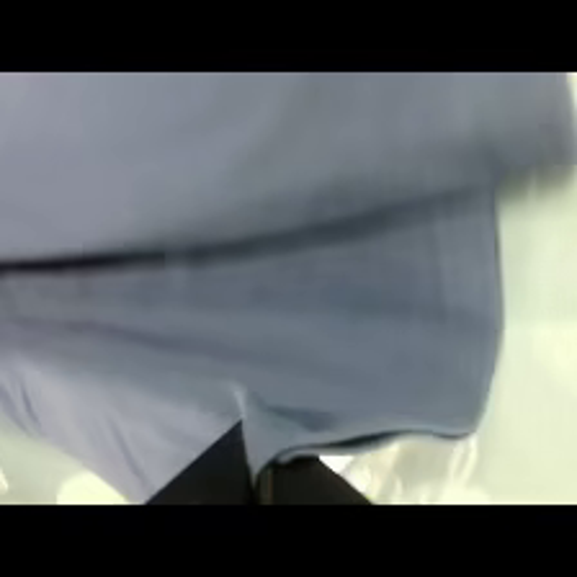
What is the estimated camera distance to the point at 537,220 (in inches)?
7.57

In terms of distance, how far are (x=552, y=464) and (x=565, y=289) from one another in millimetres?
69

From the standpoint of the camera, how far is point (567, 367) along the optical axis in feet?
0.662

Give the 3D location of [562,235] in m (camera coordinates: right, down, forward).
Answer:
(0.099, -0.027, 0.189)

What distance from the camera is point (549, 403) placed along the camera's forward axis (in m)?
0.210

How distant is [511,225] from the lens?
7.79 inches

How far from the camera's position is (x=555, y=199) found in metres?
0.187

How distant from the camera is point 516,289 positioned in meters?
0.204

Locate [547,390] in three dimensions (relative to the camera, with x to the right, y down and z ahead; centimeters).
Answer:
(10.5, 2.5, 21.0)

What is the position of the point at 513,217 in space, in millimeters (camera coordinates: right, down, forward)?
(88, -34, 197)

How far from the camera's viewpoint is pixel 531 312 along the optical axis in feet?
0.666

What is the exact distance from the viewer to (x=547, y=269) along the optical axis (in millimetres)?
195

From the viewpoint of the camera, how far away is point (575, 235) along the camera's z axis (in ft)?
0.612
